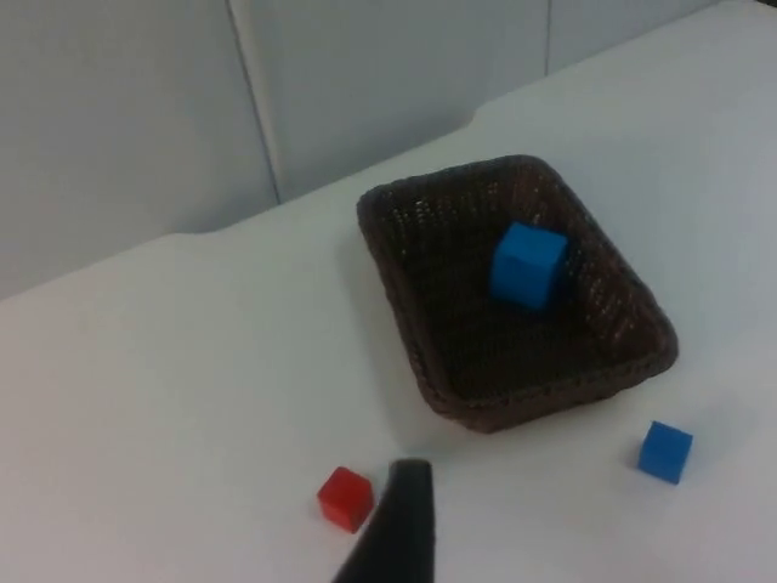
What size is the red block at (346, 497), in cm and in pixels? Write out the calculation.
Actual span: about 3.6 cm
Opposite edges: (332, 520), (361, 476)
Span in the image = sqrt((361 - 332)^2 + (520 - 476)^2) = 53 px
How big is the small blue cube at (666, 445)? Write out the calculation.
Actual span: about 3.7 cm
Opposite edges: (655, 477), (673, 428)
Span in the image = sqrt((673 - 655)^2 + (477 - 428)^2) = 52 px
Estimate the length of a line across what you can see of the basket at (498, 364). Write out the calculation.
Actual span: about 19.6 cm
Opposite edges: (398, 327), (613, 248)
Span in the image = sqrt((613 - 398)^2 + (327 - 248)^2) = 229 px
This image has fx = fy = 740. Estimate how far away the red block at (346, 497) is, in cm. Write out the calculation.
Depth = focal length * actual span / span in the image = 740 * 3.6 / 53 = 50.3 cm
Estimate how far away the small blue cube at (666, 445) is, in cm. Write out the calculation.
Depth = focal length * actual span / span in the image = 740 * 3.7 / 52 = 52.7 cm
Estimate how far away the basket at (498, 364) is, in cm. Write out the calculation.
Depth = focal length * actual span / span in the image = 740 * 19.6 / 229 = 63.3 cm
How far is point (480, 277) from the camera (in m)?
0.694
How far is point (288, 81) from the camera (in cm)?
77.3
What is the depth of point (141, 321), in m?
0.702
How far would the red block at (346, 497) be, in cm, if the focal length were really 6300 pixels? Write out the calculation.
Depth = focal length * actual span / span in the image = 6300 * 3.6 / 53 = 427.9 cm
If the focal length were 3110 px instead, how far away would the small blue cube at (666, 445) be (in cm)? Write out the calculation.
Depth = focal length * actual span / span in the image = 3110 * 3.7 / 52 = 221.3 cm
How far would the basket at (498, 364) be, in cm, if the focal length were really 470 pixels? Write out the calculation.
Depth = focal length * actual span / span in the image = 470 * 19.6 / 229 = 40.2 cm
